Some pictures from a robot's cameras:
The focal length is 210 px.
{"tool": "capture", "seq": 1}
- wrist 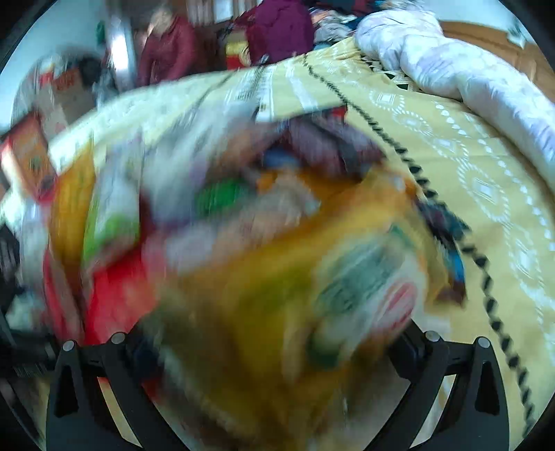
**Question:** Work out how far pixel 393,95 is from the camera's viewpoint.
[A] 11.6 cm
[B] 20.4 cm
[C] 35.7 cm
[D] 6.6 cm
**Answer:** C

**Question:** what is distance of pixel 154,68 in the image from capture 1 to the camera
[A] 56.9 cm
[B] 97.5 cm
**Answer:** B

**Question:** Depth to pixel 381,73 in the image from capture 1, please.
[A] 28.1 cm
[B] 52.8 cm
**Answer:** B

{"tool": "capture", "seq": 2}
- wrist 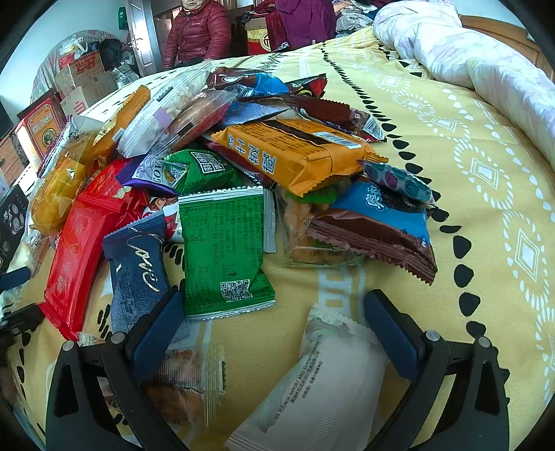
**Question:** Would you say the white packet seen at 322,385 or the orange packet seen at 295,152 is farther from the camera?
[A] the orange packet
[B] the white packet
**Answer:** A

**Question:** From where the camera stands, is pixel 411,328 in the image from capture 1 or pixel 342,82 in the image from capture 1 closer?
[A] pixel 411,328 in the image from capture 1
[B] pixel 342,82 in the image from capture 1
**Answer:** A

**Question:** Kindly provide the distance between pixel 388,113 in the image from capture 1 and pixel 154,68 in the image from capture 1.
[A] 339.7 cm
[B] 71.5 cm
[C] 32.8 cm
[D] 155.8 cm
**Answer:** D

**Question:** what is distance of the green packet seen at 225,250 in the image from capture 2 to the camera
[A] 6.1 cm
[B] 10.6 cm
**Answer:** B

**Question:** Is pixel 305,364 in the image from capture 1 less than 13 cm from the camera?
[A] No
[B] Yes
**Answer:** B

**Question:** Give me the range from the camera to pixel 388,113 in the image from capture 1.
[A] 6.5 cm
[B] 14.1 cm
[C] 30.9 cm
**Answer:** C

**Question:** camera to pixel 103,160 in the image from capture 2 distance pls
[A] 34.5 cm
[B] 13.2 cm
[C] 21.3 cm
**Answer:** B

